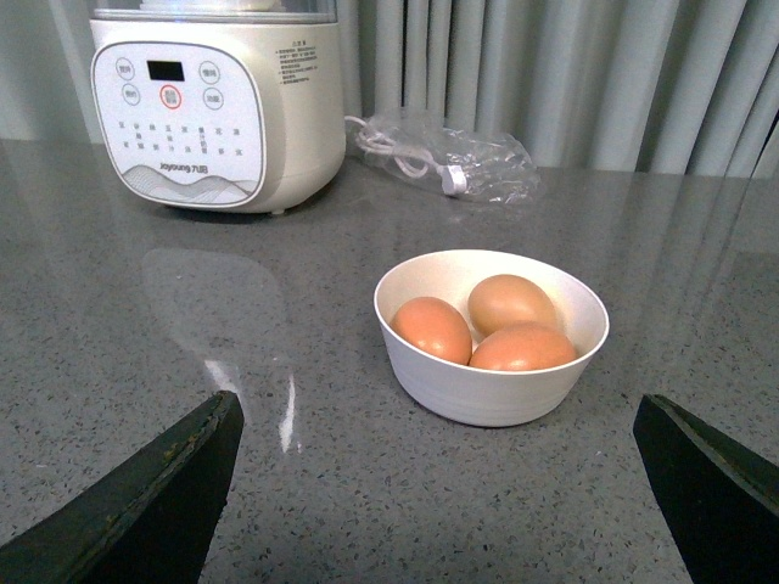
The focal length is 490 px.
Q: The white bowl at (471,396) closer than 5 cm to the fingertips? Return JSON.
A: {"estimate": false}
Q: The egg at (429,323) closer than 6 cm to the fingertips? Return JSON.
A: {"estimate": false}
